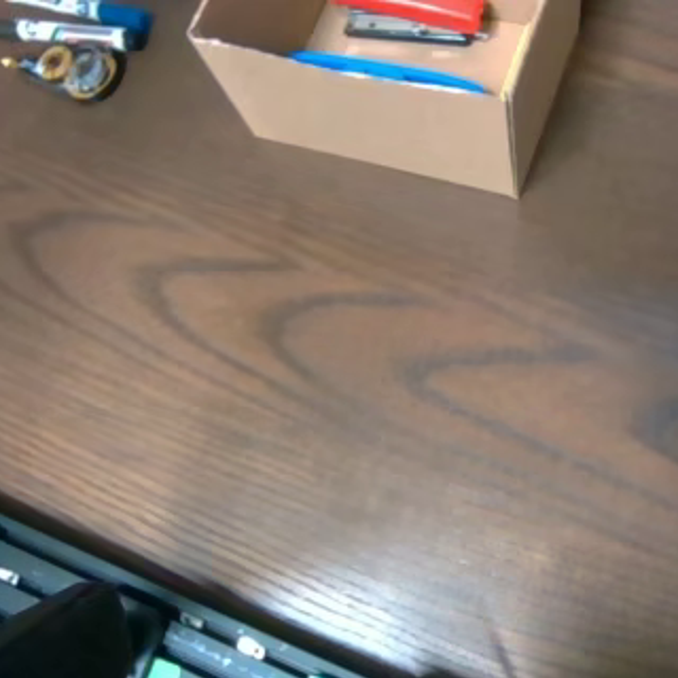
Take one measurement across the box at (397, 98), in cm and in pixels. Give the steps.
Real size ≈ 19.7 cm
Opposite edges: (232, 98), (551, 98)
Apparent size = 551 - 232 = 319 px
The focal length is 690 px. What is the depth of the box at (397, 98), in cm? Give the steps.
Distance = focal length * real size / apparent size = 690 * 19.7 / 319 = 42.6 cm
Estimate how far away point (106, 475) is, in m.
0.422
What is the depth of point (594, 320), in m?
0.405
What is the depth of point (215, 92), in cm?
49.1
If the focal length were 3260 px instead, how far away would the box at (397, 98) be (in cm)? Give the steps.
Distance = focal length * real size / apparent size = 3260 * 19.7 / 319 = 201.3 cm
